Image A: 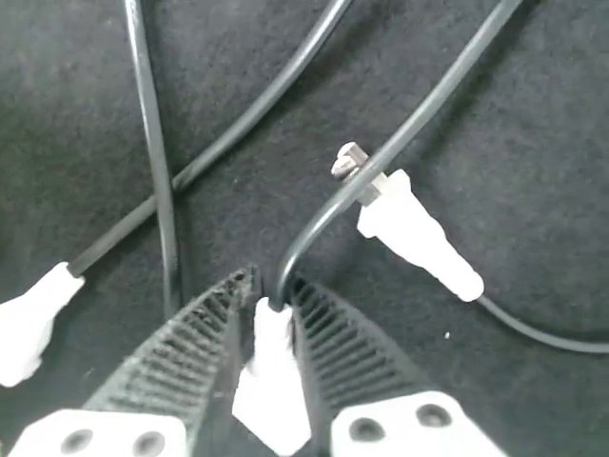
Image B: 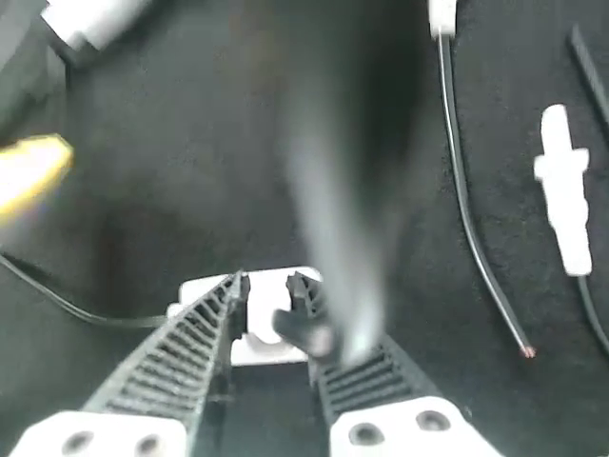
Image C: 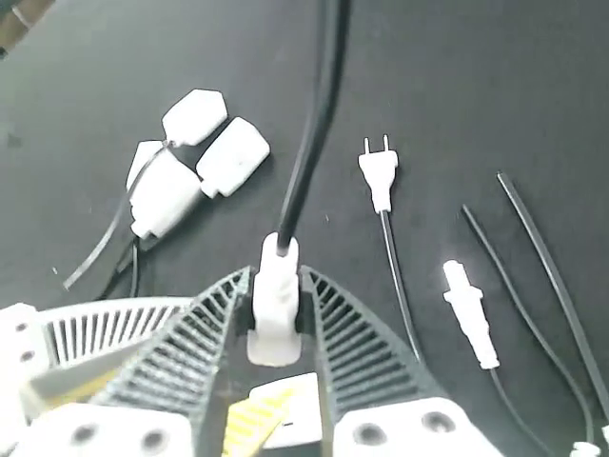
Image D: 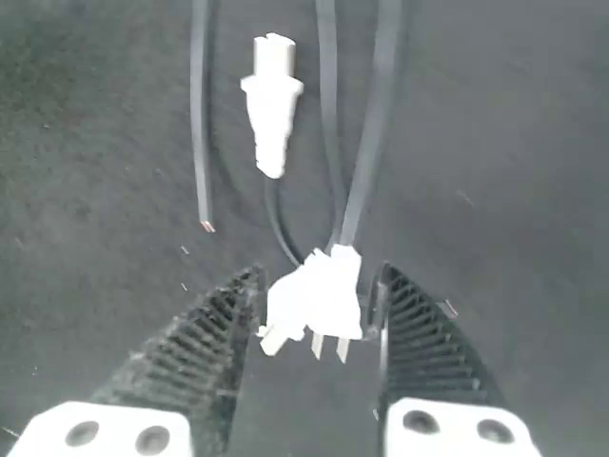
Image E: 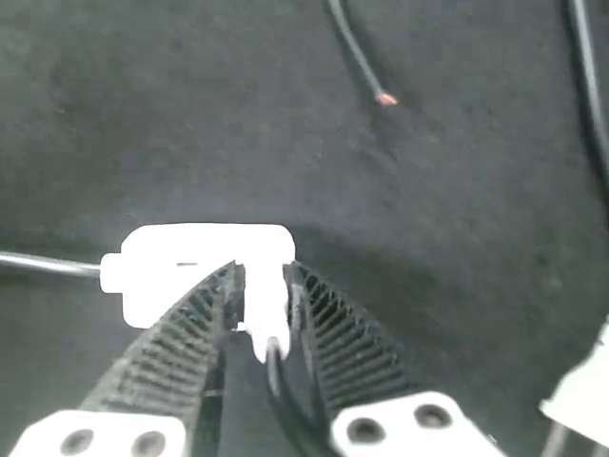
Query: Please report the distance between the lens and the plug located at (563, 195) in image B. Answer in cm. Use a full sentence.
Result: The range from the camera to the plug located at (563, 195) in image B is 14.7 cm.
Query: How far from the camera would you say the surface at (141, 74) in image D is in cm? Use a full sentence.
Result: Seen from the camera, the surface at (141, 74) in image D lies at a depth of 17.6 cm.
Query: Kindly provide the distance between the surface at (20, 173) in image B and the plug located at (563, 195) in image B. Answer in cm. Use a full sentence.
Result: The straight-line distance between the surface at (20, 173) in image B and the plug located at (563, 195) in image B is 18.0 cm.
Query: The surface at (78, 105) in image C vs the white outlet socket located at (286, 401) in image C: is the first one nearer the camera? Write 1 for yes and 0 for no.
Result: 0
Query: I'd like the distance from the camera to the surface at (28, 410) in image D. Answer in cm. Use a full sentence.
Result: The distance from the camera to the surface at (28, 410) in image D is 23.7 cm.
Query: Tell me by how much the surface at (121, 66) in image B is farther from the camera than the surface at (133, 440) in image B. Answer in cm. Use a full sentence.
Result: Measured from the camera, the surface at (121, 66) in image B sits behind the surface at (133, 440) in image B by 13.4 cm.
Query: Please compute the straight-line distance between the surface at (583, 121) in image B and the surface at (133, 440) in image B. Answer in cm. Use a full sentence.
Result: The vector from the surface at (583, 121) in image B to the surface at (133, 440) in image B has a length of 17.0 cm.
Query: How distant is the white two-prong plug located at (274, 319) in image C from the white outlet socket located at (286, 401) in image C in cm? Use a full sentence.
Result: Taking depth into account, the white outlet socket located at (286, 401) in image C and the white two-prong plug located at (274, 319) in image C are 3.2 cm apart.
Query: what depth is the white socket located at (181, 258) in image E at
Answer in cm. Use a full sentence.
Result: The distance between the lens and the white socket located at (181, 258) in image E is 12.7 cm.
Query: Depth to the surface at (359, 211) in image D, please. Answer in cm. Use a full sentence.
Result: Relative to the camera, the surface at (359, 211) in image D sits at a depth of 19.9 cm.
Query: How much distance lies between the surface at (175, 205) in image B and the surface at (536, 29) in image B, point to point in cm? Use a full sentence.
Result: The distance separating the surface at (175, 205) in image B and the surface at (536, 29) in image B is roughly 16.0 cm.
